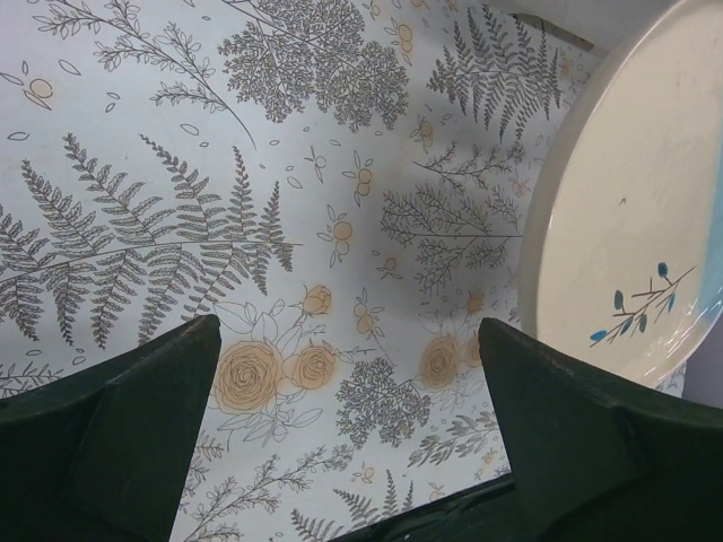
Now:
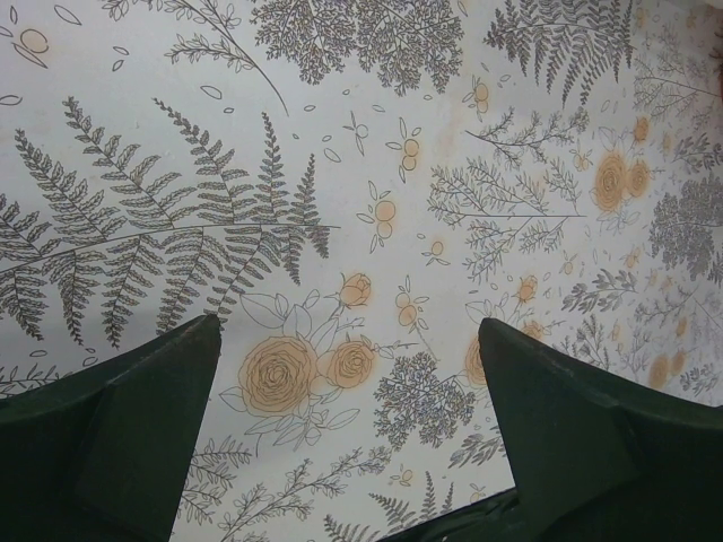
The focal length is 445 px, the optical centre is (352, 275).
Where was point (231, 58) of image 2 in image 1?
[206, 101]
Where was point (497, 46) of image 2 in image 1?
[439, 90]
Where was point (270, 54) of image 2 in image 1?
[240, 98]
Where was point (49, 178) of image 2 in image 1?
[48, 201]
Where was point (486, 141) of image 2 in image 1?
[432, 171]
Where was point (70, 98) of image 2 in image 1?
[69, 134]
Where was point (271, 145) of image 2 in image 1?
[241, 173]
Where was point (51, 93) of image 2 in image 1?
[53, 130]
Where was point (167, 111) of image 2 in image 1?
[151, 145]
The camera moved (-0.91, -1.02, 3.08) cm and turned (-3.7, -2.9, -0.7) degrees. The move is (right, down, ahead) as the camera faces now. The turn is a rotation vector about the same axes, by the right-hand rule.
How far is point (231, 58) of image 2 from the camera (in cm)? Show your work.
Same point in image 1: (206, 101)
Lens distortion: small
Corrected for the turn = (206, 101) rotated by (3.7, 2.9, 0.7) degrees = (229, 68)
Disparity in y = 68 - 58 = 10 px
Pixels from centre = 68 - 275 = -207 px
Depth = (focal length * move down - pixels from centre * move ahead) / disparity = (445 * (-1.02) - (-207) * 3.08) / 10 = (-453.9 - (-637.56)) / 10 = 183.66 / 10 = 18.4 cm
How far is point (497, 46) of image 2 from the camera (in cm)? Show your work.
Same point in image 1: (439, 90)
Lens distortion: small
Corrected for the turn = (439, 90) rotated by (3.7, 2.9, 0.7) degrees = (468, 54)
Disparity in x = 468 - 497 = -29 px
Pixels from centre = 468 - 352 = 116 px
Depth = (focal length * move right - pixels from centre * move ahead) / disparity = (445 * (-0.91) - 116 * 3.08) / (-29) = (-404.95 - 357.28) / (-29) = -762.23 / (-29) = 26.3 cm
